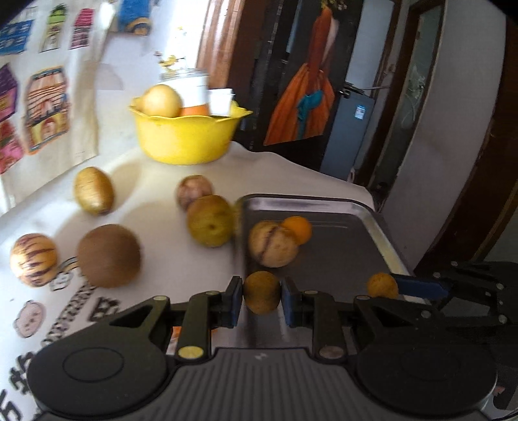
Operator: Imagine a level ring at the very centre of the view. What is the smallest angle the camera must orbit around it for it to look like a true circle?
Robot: About 57°
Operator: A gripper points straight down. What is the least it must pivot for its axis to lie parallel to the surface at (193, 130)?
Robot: About 23°
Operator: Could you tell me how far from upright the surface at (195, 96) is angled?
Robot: About 9°
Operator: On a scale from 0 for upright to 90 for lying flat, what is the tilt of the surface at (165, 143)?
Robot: About 19°
